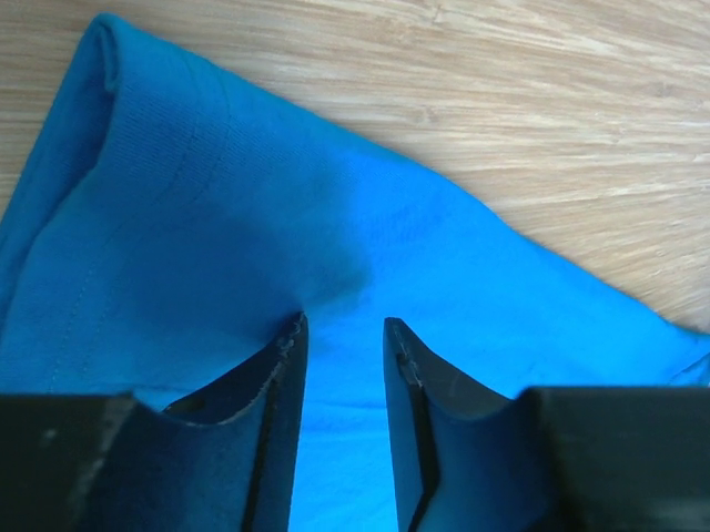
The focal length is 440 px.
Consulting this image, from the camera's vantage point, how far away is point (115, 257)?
0.350 feet

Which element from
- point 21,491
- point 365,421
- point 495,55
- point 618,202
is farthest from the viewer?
point 618,202

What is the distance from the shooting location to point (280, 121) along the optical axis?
4.32 inches

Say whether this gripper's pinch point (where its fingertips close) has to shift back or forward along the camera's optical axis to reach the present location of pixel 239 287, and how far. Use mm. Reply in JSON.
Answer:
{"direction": "back", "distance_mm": 20}

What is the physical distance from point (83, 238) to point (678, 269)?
0.387 meters

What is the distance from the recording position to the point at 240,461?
2.31 inches

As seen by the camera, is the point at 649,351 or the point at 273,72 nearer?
the point at 273,72

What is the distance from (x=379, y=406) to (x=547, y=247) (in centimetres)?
11.3

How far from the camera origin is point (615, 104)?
19.1 cm

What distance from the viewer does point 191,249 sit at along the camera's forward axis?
11.6cm

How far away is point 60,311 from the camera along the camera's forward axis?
10.6cm

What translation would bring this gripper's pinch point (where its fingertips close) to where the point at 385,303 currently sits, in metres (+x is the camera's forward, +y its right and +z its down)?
(0.019, 0.015, -0.005)

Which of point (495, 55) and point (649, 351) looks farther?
point (649, 351)

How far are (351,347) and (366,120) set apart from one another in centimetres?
8.6

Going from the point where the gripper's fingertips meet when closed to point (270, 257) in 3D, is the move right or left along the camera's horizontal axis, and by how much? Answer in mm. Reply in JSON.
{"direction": "left", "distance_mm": 22}

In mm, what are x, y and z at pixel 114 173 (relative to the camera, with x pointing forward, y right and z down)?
(95, -53, -21)

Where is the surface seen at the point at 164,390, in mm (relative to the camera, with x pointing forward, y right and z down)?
(134, -59, 38)

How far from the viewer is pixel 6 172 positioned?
3.55 inches

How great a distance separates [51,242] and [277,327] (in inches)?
2.73

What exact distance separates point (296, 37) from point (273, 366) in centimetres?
8.0

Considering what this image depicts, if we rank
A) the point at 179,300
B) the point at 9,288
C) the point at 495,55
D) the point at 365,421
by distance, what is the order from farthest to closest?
the point at 365,421 → the point at 495,55 → the point at 179,300 → the point at 9,288

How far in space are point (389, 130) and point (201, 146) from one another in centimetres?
6.0

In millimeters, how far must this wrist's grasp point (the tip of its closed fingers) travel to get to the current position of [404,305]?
34

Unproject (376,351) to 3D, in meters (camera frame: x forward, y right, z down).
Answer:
(0.180, 0.008, 0.035)

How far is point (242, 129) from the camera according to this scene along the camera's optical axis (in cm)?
10.4

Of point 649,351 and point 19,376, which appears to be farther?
point 649,351

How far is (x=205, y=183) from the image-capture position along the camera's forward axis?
106 mm
